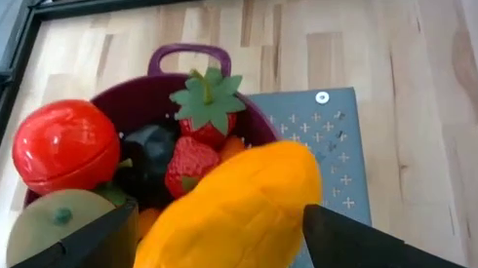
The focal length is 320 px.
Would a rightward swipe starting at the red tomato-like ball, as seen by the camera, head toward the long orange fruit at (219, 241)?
yes

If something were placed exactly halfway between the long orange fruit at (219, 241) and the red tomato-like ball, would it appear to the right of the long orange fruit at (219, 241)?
no

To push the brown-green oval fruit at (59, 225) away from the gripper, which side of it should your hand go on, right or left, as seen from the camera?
right

